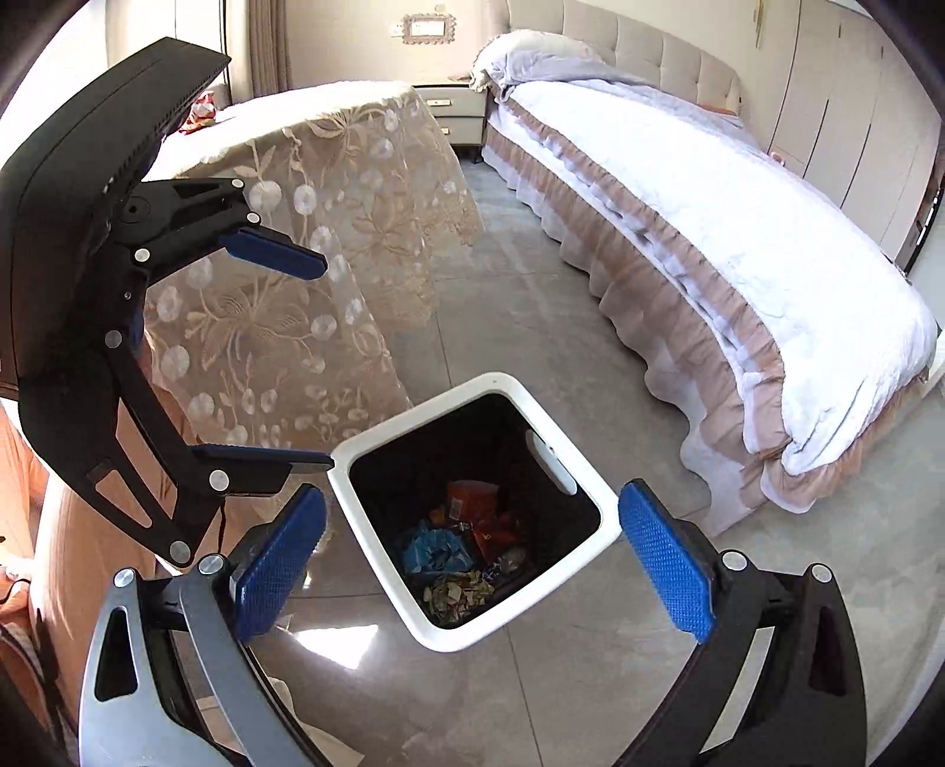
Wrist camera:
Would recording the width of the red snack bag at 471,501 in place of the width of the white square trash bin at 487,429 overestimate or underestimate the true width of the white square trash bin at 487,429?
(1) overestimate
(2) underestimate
2

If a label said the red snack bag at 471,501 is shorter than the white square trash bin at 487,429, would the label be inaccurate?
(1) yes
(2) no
2

